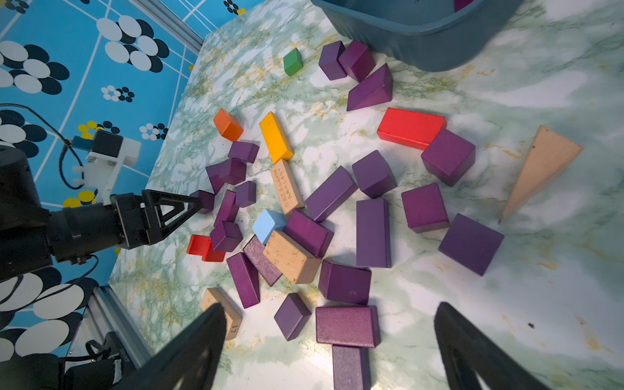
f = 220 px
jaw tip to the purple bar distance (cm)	11.4
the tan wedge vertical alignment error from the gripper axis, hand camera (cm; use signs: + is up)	3.8
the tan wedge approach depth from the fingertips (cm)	7.3
